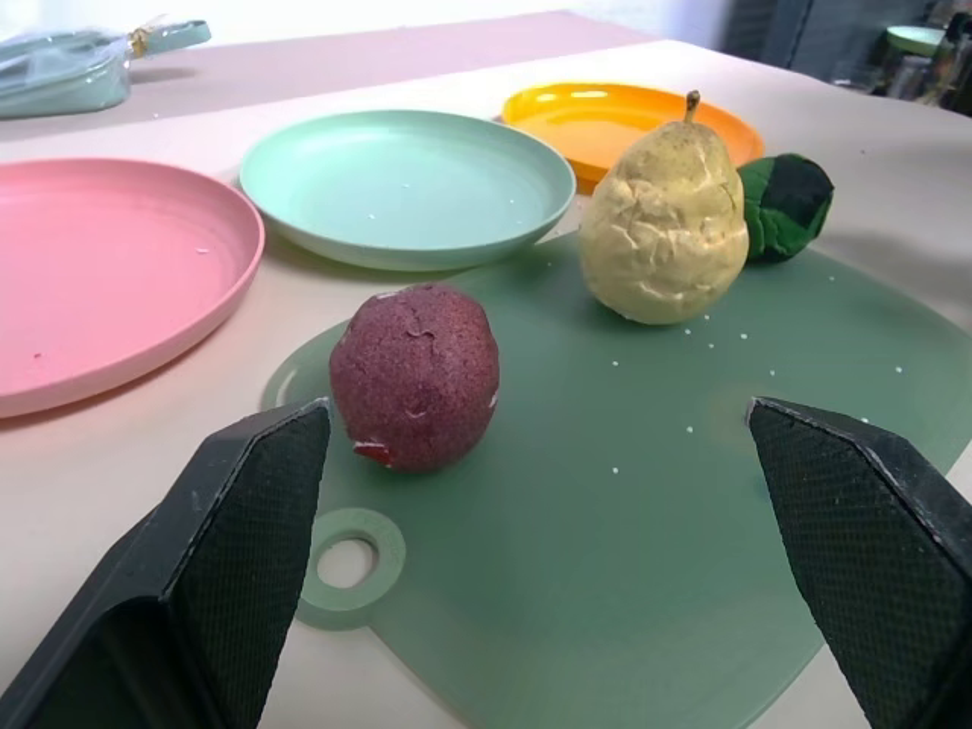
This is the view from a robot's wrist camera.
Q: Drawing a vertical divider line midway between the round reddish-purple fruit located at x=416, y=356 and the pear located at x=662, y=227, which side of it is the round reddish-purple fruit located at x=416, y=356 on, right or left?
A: Left.
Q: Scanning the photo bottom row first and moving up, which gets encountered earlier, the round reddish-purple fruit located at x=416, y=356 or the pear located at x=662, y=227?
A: The round reddish-purple fruit.
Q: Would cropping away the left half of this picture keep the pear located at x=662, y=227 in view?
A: Yes.
